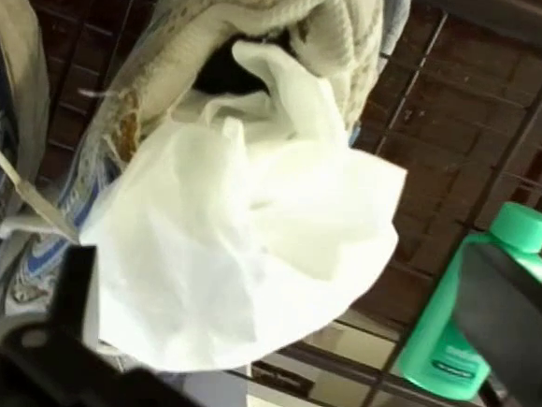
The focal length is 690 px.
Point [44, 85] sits 11.6 in from the camera.
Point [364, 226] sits 8.8 in from the camera.
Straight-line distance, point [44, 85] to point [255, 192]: 5.2 in.
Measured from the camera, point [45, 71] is 11.5 in away.
